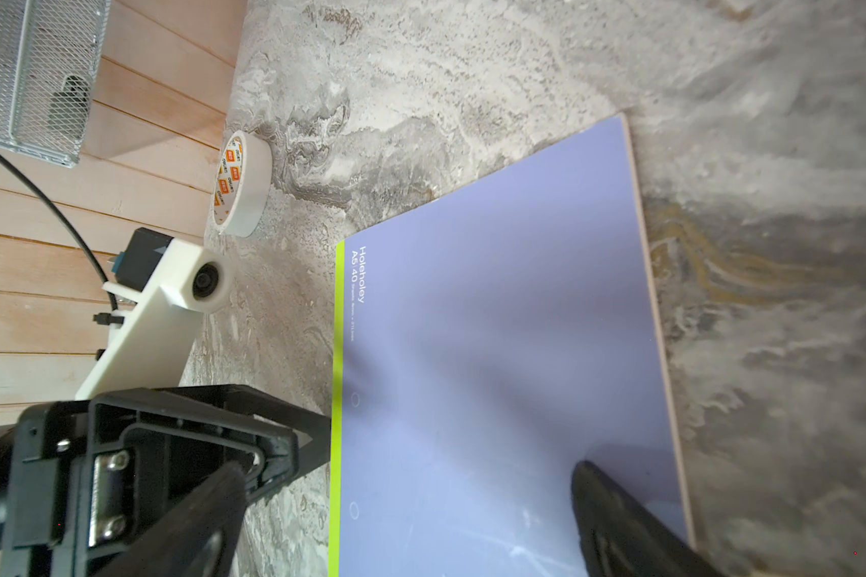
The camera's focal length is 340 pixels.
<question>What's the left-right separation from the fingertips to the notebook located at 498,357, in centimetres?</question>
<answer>3.1 cm to the right</answer>
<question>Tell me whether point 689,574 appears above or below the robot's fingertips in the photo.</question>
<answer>below</answer>
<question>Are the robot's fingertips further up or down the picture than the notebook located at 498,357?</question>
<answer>down</answer>
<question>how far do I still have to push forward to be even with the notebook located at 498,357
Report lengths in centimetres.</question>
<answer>4.1 cm</answer>
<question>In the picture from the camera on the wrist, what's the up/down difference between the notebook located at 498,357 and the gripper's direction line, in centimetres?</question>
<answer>1.0 cm up</answer>
